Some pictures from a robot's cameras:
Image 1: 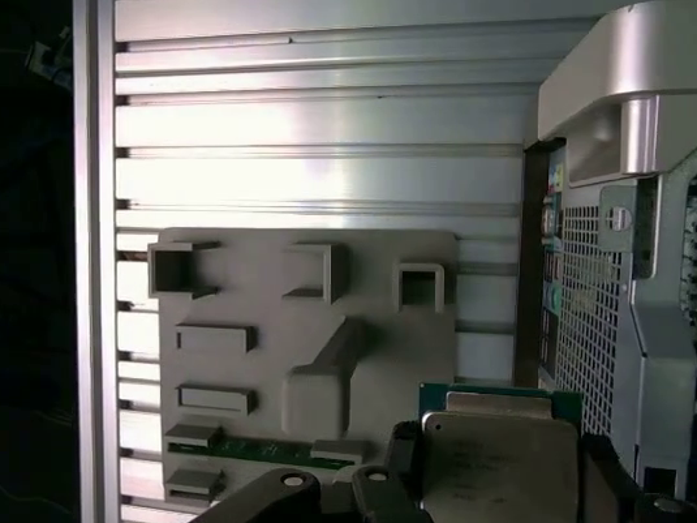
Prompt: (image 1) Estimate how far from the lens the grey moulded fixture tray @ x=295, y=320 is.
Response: approx. 368 millimeters

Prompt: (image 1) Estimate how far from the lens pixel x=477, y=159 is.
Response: approx. 347 millimeters

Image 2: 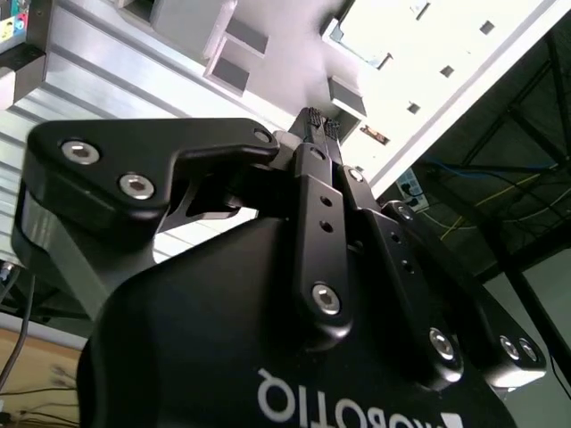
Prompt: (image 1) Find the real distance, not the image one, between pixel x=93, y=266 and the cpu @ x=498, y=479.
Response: approx. 348 millimeters

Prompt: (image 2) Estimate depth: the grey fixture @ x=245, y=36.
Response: approx. 257 millimeters

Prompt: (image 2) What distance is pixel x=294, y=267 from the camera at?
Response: approx. 77 millimeters

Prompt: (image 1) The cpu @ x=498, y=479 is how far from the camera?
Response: approx. 158 millimeters

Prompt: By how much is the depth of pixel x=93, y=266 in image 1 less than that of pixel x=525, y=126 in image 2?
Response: 708 millimeters

